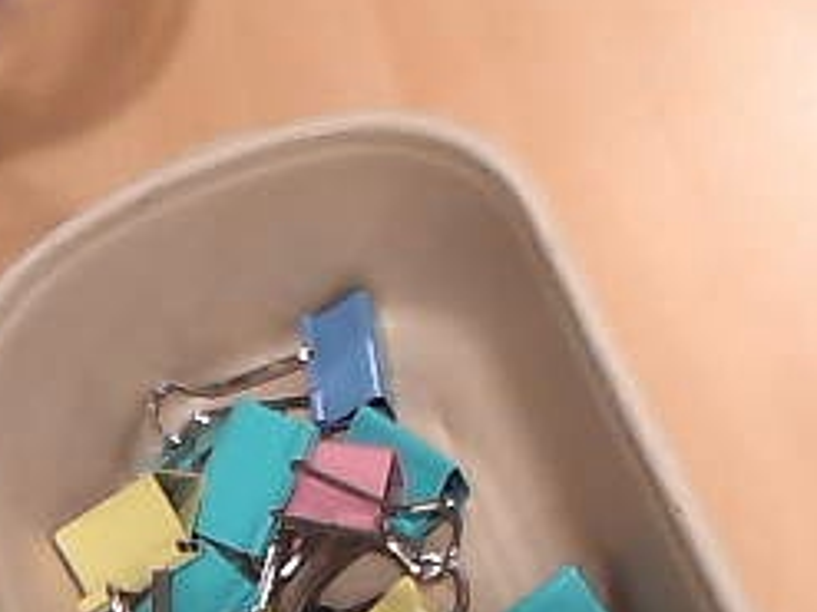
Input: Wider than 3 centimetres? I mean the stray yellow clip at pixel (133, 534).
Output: No.
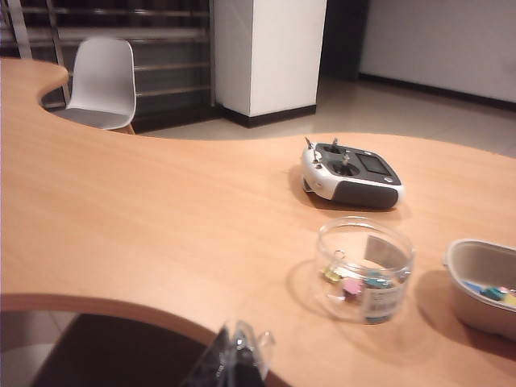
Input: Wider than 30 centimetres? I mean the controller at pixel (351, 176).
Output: No.
